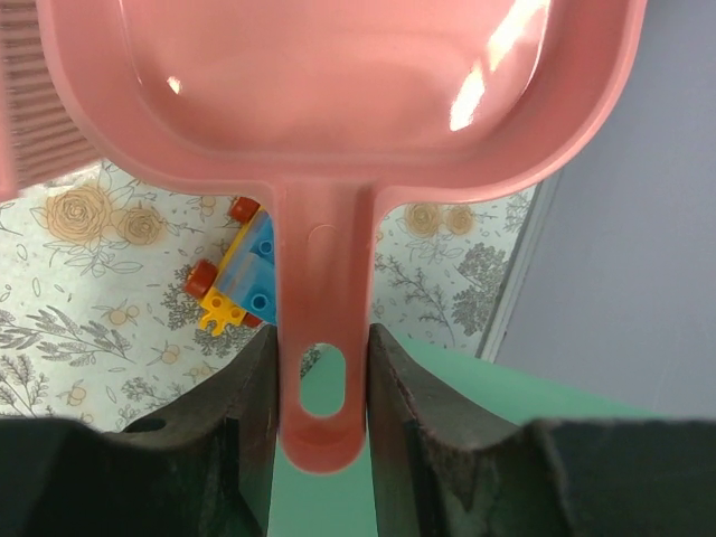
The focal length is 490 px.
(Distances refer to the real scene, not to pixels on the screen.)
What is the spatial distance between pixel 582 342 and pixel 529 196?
0.499 feet

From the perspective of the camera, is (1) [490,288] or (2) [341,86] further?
(1) [490,288]

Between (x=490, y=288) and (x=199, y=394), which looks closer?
(x=199, y=394)

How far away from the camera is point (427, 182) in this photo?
0.13 metres

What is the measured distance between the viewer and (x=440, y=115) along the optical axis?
0.15 meters

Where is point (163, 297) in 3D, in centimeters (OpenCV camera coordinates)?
(-14.4, 2.1, 34.9)

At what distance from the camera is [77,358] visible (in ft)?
1.07

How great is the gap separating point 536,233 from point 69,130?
43.5cm

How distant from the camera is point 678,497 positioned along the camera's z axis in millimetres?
32

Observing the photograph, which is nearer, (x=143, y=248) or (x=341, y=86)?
(x=341, y=86)

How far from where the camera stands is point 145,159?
118mm

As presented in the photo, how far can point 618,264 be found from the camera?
18.65 inches

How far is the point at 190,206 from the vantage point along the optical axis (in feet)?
1.15

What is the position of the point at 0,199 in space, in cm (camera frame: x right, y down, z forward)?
(-17.2, -3.3, 22.0)

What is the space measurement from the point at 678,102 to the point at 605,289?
0.623 feet

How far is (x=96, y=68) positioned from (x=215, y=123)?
1.32 inches

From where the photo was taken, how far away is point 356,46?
0.14 m
